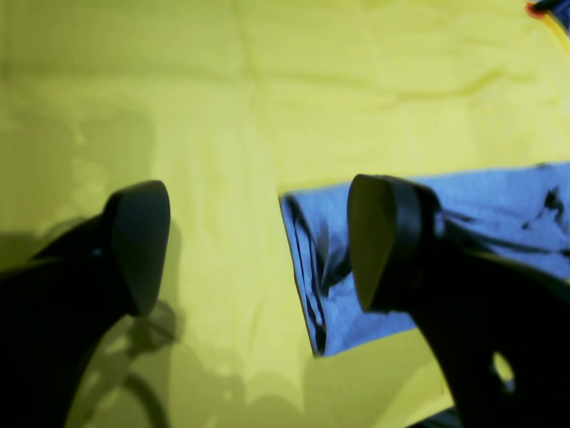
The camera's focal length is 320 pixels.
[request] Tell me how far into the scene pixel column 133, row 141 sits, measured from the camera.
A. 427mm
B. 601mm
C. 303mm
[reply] C. 303mm
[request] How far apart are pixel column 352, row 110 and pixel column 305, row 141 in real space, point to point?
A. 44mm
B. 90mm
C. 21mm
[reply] B. 90mm
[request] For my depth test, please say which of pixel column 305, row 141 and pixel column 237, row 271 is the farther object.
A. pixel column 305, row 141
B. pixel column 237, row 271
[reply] A. pixel column 305, row 141
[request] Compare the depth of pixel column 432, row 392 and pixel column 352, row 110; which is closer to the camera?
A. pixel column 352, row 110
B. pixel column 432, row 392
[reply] B. pixel column 432, row 392
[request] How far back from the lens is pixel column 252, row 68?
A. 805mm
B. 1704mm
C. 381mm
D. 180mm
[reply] C. 381mm
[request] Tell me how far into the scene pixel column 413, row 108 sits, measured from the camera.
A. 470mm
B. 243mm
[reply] A. 470mm
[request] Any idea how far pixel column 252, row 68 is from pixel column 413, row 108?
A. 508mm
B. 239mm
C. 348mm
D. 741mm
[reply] B. 239mm
